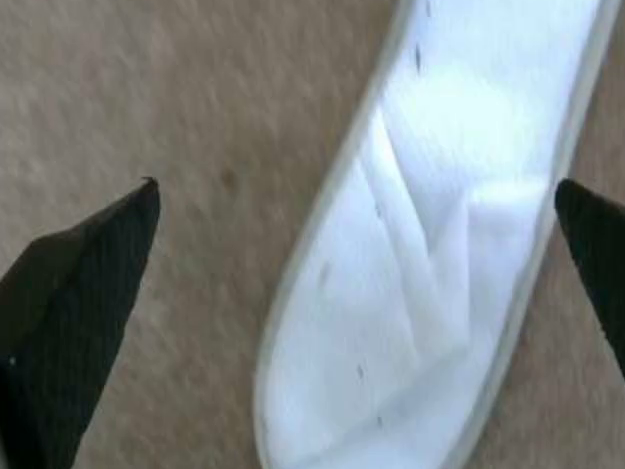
Q: Which of the two, the spot at (x=336, y=230) or the spot at (x=167, y=377), is further from the camera? Format: JSON
A: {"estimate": "spot at (x=167, y=377)"}
Q: Range to the white slipper at (x=440, y=212) in inches? Format: JSON
A: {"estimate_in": 9.2}
Q: From the viewpoint of this shot, is the spot at (x=601, y=448) under 5 inches away? Format: JSON
A: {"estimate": false}
Q: Based on this photo, what's the distance between the spot at (x=328, y=208) and the white slipper at (x=440, y=212) in inches? Format: JSON
A: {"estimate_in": 2.3}
Q: Is the spot at (x=279, y=364) more than 20 inches from where the picture was taken? Format: JSON
A: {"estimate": false}
